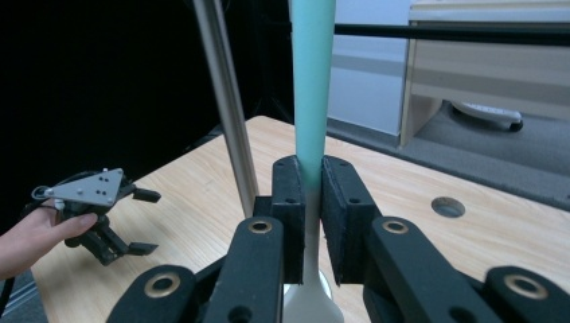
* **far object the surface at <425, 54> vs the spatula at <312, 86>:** surface at <425, 54>
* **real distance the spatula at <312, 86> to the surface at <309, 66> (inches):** 0.2
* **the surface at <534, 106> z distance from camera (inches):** 47.6
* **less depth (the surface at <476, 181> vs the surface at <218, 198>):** surface at <218, 198>
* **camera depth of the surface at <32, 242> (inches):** 14.2
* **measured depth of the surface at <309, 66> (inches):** 3.1
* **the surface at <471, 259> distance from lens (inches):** 15.5
